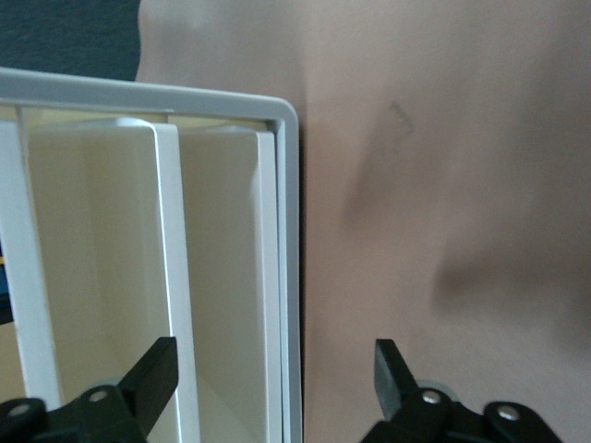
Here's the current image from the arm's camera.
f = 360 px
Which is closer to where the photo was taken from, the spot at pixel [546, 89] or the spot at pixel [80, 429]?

the spot at pixel [80, 429]

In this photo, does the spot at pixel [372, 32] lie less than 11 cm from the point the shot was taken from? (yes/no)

no

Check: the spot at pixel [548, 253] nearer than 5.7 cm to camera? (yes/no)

no

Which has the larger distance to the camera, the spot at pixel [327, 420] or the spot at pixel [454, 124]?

the spot at pixel [327, 420]

